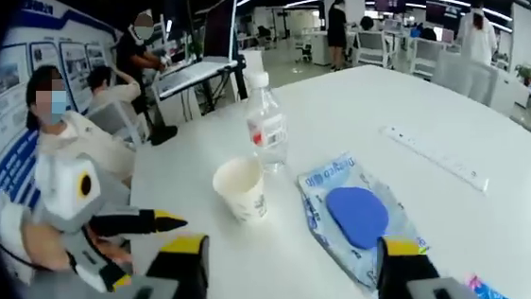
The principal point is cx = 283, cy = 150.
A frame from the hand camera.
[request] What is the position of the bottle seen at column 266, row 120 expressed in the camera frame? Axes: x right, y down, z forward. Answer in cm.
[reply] (-3.6, -4.7, 29.6)
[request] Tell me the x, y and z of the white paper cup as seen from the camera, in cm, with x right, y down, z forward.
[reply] (-7.5, 3.7, 28.0)
